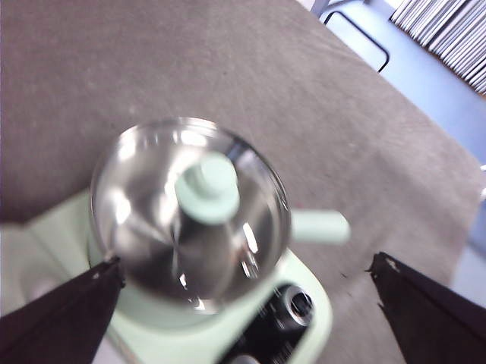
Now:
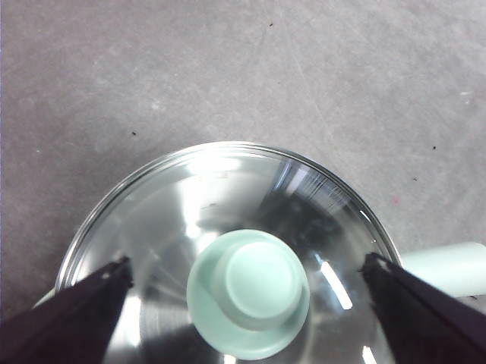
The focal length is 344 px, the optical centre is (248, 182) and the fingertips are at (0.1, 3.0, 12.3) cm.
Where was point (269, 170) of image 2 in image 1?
[224, 147]
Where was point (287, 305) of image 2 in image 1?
[229, 186]
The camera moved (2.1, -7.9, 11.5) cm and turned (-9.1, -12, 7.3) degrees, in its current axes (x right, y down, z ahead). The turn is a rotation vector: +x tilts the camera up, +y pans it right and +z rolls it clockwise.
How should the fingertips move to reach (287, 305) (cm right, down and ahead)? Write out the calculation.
Same point in image 1: (229, 186)
Lens distortion: small
Corrected for the turn = (229, 186) rotated by (9.1, 12, -7.3) degrees = (299, 128)
Shift in y = 128 - 305 = -177 px
Pixels from centre = 128 - 182 = -54 px
Depth = (focal length * move down - pixels from centre * move ahead) / shift = (344 * (-7.9) - (-54) * 11.5) / (-177) = (-2717.6 - (-621)) / (-177) = -2096.6 / (-177) = 11.8 cm
Right of the camera = (x - centre x) * depth / focal length = (287 - 248) * 11.8 / 344 = 1.3 cm
Down from the camera = (y - centre y) * depth / focal length = (305 - 182) * 11.8 / 344 = 4.2 cm
Offset = (right, down, depth) - fingertips = (1.3, 4.2, 11.8) - (0.1, 3.0, 12.3) = (1.2, 1.2, -0.5) cm
Is that point where the fingertips would close? maybe
